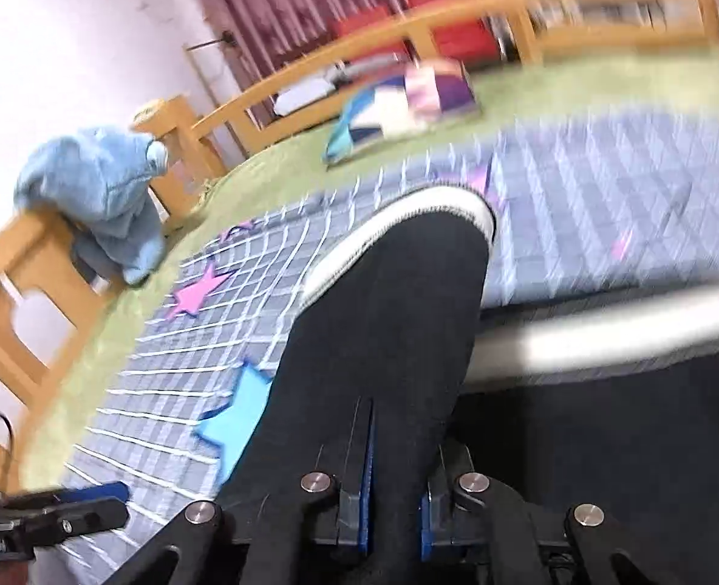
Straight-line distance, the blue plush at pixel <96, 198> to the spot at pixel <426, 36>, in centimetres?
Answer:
93.8 centimetres
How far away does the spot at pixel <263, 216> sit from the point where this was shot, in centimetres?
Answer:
69.8 centimetres
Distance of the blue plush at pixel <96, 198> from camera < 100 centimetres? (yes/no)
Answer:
yes
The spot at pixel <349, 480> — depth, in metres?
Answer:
0.078 metres
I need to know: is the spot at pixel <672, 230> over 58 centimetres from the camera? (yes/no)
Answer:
no
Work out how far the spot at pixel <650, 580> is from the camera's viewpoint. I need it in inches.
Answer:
1.4 inches
